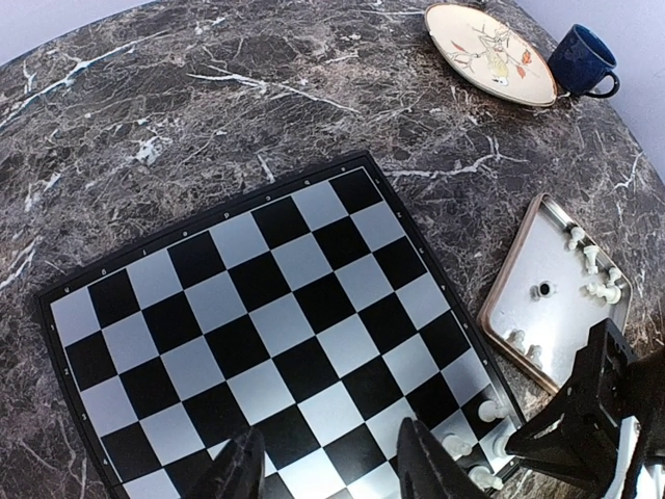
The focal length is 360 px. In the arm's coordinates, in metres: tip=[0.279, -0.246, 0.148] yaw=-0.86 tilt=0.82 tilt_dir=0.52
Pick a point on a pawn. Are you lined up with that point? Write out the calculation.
Pawn: at (490, 411)
Going straight down, the gripper lands at: (290, 413)
Error right in the picture ~ 0.139 m
Error up in the picture ~ -0.009 m
Picture right, in the arm's axes = (cos(yaw), sin(yaw)) = (cos(-0.86), sin(-0.86)) = (0.652, -0.758)
Picture up, in the arm's axes = (-sin(yaw), cos(yaw)) = (0.758, 0.652)
Move = error right * picture right + error up * picture up = 0.139 * (0.652, -0.758) + (-0.009) * (0.758, 0.652) = (0.084, -0.111) m
Goal = tip + move = (0.279, -0.246) + (0.084, -0.111) = (0.363, -0.357) m
Length of the move = sqrt(0.084**2 + (-0.111)**2) = 0.139 m
Lined up (within 0.02 m)? 0.139 >= 0.02, so no
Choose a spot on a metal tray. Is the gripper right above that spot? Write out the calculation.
Metal tray: at (555, 322)
Going straight down, the gripper lands at: (290, 413)
Error right in the picture ~ 0.238 m
Error up in the picture ~ 0.056 m
Picture right, in the arm's axes = (cos(yaw), sin(yaw)) = (cos(-0.86), sin(-0.86)) = (0.652, -0.758)
Picture up, in the arm's axes = (-sin(yaw), cos(yaw)) = (0.758, 0.652)
Move = error right * picture right + error up * picture up = 0.238 * (0.652, -0.758) + 0.056 * (0.758, 0.652) = (0.198, -0.144) m
Goal = tip + move = (0.279, -0.246) + (0.198, -0.144) = (0.477, -0.390) m
Length of the move = sqrt(0.198**2 + (-0.144)**2) = 0.245 m
Lined up (within 0.02 m)? 0.245 >= 0.02, so no
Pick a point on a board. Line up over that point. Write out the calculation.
Board: at (296, 314)
Going straight down, the gripper lands at: (290, 413)
Error right in the picture ~ 0.003 m
Error up in the picture ~ 0.063 m
Picture right, in the arm's axes = (cos(yaw), sin(yaw)) = (cos(-0.86), sin(-0.86)) = (0.652, -0.758)
Picture up, in the arm's axes = (-sin(yaw), cos(yaw)) = (0.758, 0.652)
Move = error right * picture right + error up * picture up = 0.003 * (0.652, -0.758) + 0.063 * (0.758, 0.652) = (0.050, 0.039) m
Goal = tip + move = (0.279, -0.246) + (0.050, 0.039) = (0.329, -0.207) m
Length of the move = sqrt(0.050**2 + 0.039**2) = 0.063 m
Lined up before the move (within 0.02 m)? 0.063 >= 0.02, so no
